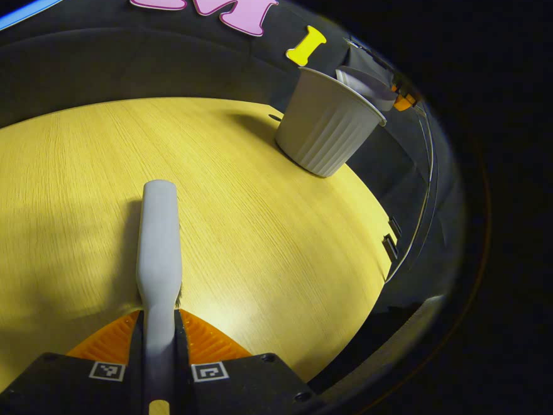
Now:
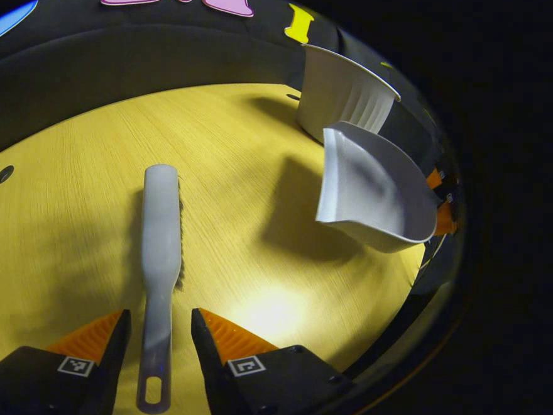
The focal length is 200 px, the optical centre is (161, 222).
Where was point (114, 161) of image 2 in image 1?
[99, 156]
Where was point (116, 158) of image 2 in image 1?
[101, 154]
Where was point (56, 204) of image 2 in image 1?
[37, 191]
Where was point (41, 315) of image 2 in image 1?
[12, 306]
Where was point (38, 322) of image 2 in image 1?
[9, 317]
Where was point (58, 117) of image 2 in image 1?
[48, 107]
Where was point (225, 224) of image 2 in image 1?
[203, 224]
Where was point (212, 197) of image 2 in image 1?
[192, 200]
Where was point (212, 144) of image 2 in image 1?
[194, 152]
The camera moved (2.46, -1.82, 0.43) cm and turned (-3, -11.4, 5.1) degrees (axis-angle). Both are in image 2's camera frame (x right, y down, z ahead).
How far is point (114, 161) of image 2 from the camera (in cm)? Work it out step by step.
In image 1: (99, 156)
Lens distortion: too large to triangulate
Depth ≈ 29.6 cm
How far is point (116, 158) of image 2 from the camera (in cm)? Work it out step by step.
In image 1: (101, 154)
Lens distortion: too large to triangulate
Depth ≈ 29.8 cm
